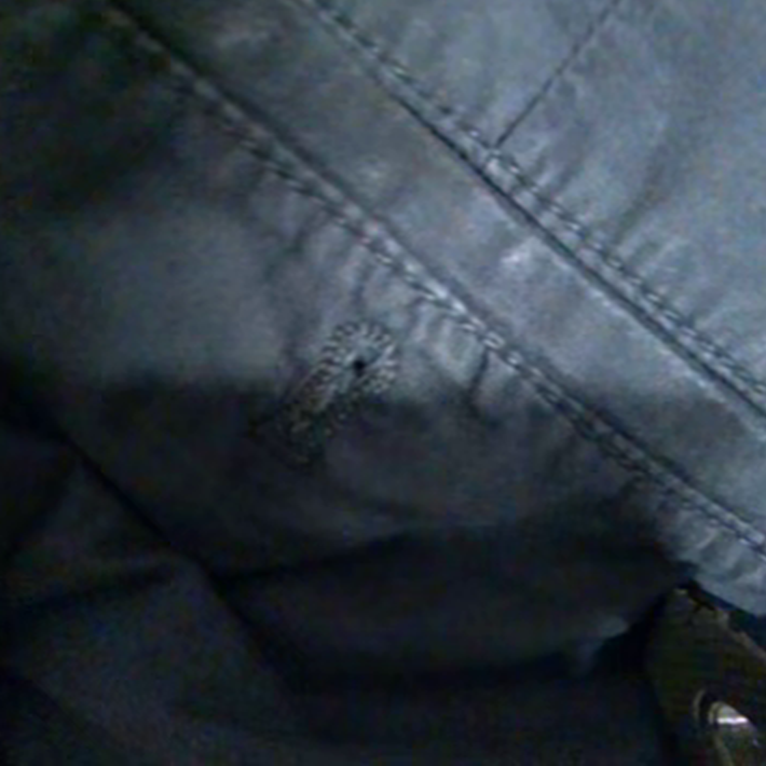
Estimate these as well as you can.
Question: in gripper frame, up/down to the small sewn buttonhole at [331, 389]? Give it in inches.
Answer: up: 1.0

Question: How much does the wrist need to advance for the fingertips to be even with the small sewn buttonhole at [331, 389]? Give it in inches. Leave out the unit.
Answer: 0.8

